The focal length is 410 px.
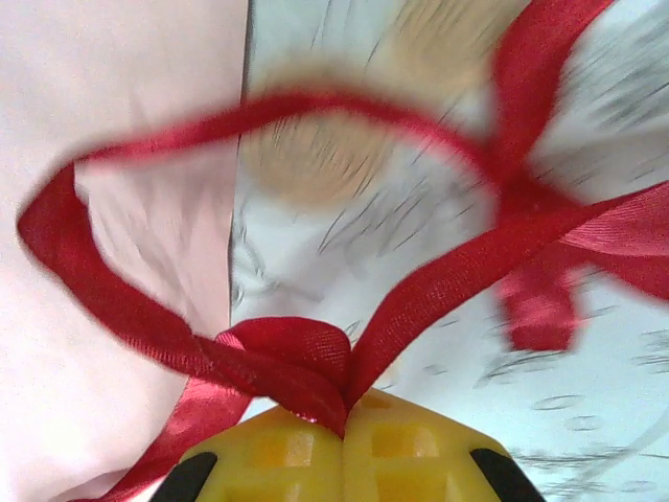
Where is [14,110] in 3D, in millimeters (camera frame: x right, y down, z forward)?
(-91, -39, 113)

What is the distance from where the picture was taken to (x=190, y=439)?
0.473 feet

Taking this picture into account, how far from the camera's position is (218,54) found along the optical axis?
0.10 m

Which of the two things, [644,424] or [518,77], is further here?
[644,424]

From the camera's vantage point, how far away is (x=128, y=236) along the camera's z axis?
4.82 inches

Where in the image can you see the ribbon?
(298, 361)

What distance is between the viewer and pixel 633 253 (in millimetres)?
100

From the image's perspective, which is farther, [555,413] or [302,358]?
[555,413]

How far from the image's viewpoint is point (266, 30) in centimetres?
9.6

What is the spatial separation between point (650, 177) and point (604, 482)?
9.8cm

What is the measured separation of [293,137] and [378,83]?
0.03 metres

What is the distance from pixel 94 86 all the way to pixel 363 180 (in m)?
0.08

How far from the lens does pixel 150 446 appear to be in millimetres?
154

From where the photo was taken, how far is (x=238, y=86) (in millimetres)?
102

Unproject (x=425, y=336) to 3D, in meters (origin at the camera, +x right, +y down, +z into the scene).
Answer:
(0.026, 0.025, 0.119)

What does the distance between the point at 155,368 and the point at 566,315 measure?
0.13m

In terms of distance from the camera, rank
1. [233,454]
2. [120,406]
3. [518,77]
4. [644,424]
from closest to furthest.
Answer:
[233,454] → [518,77] → [644,424] → [120,406]

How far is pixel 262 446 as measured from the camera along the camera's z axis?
0.07 meters
